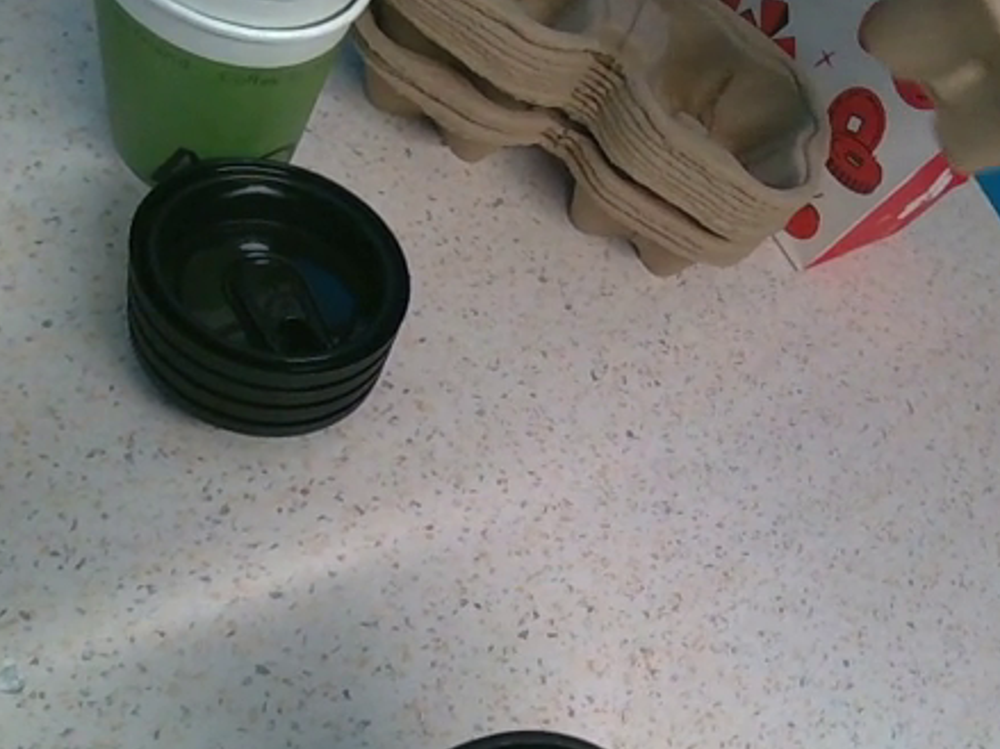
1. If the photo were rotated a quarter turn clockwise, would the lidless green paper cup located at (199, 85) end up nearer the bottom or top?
top
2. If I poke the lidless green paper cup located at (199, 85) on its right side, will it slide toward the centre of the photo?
no
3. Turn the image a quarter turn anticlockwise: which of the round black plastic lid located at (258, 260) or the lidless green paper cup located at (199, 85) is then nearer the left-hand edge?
the lidless green paper cup
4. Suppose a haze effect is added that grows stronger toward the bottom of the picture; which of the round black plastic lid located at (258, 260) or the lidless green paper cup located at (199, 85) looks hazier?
the round black plastic lid
